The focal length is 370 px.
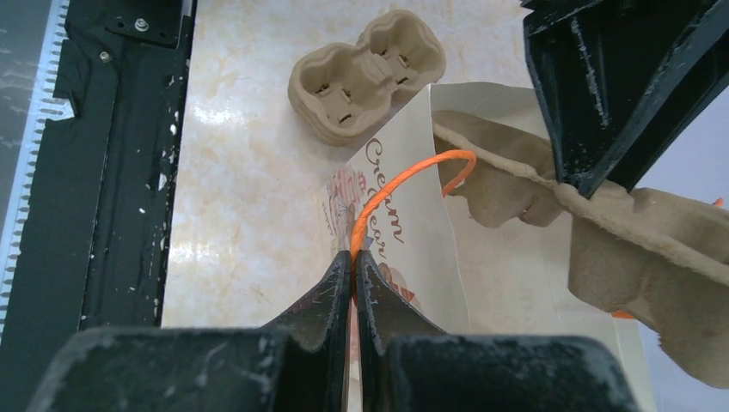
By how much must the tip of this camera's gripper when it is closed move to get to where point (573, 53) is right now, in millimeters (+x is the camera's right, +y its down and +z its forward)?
(95, -88, 11)

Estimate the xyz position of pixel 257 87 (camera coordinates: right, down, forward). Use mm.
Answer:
(-133, -150, 458)

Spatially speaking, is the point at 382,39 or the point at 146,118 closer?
the point at 146,118

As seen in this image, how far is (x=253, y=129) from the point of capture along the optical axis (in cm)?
44.5

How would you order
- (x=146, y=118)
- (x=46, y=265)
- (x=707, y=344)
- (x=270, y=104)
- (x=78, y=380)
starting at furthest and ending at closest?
(x=270, y=104) → (x=146, y=118) → (x=46, y=265) → (x=707, y=344) → (x=78, y=380)

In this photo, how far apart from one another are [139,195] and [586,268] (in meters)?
0.397

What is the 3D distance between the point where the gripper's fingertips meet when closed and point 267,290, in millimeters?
292

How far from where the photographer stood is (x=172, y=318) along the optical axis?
370mm

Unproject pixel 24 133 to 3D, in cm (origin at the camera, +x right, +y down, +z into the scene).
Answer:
(-32.4, -7.1, 34.9)

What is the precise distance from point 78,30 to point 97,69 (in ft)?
0.150

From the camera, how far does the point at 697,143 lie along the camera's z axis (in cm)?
59.1

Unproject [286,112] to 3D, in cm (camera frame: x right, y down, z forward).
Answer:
(-9.8, -12.1, 46.6)

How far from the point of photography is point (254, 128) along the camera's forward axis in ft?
1.460

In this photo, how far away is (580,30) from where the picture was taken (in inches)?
6.01

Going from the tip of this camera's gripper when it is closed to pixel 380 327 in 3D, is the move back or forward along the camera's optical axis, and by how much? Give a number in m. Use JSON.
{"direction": "back", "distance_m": 0.071}

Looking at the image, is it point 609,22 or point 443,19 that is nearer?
point 609,22

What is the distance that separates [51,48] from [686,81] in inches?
20.32

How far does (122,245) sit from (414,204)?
0.312 meters

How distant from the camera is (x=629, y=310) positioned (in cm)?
14.8

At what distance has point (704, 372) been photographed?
0.412 feet

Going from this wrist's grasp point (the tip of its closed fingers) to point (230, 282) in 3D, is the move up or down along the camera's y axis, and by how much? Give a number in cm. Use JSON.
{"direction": "down", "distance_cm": 6.0}

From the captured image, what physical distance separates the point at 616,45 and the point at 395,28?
37.8 cm

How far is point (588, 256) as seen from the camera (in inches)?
6.13

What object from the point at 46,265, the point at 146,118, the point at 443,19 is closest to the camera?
the point at 46,265

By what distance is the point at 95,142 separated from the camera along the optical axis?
371 millimetres

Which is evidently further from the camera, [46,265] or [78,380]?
[46,265]

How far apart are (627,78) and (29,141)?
0.470 m
